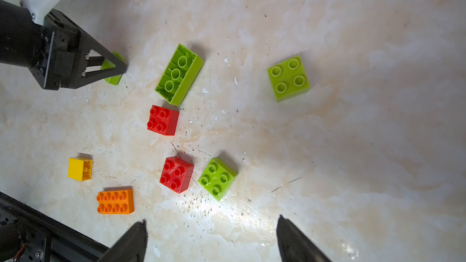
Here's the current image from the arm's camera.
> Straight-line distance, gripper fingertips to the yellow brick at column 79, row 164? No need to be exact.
30 cm.
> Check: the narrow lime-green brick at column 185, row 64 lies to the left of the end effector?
Yes.
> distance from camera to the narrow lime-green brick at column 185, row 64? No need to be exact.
23 cm.
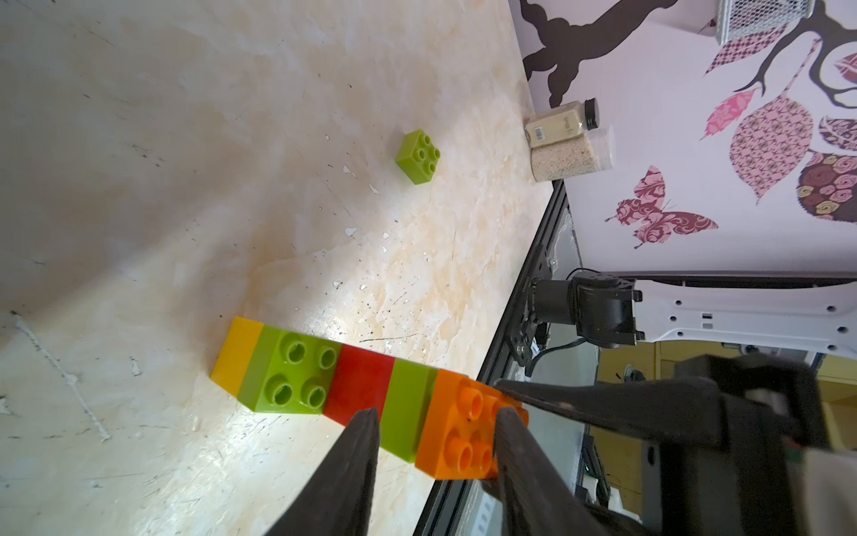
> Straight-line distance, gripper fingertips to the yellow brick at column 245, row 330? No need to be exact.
11 cm.
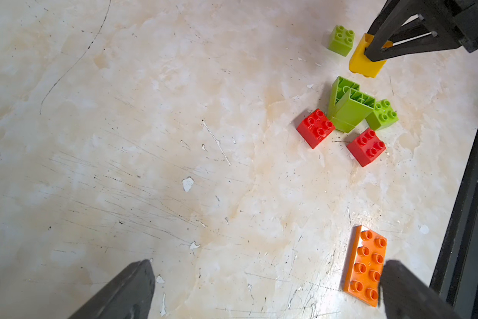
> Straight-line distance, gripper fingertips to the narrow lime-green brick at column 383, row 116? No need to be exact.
30 cm.
